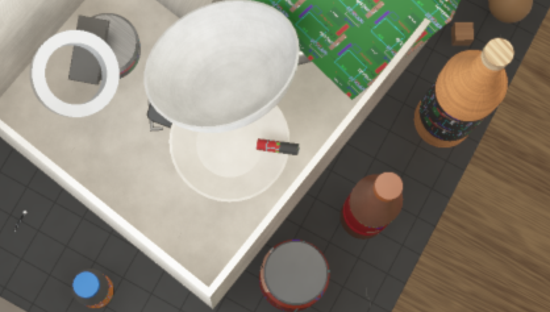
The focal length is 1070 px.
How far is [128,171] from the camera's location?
54.51 inches

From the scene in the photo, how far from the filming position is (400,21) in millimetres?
1226

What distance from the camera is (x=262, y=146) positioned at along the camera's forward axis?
126.8cm

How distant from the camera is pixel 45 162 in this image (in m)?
1.163

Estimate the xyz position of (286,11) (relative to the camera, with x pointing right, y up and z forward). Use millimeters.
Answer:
(13, 171, 1267)

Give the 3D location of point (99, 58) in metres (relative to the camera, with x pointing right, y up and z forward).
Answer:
(-0.220, 0.122, 1.329)

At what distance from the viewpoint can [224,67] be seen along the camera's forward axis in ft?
4.222

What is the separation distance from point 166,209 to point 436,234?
2.929 feet

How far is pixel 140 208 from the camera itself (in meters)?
1.376

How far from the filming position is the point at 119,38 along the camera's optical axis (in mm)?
1384

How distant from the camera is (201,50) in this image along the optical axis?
1.296m

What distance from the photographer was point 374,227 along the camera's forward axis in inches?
49.89

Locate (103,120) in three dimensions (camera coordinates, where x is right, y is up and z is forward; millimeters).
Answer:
(-226, 47, 1397)
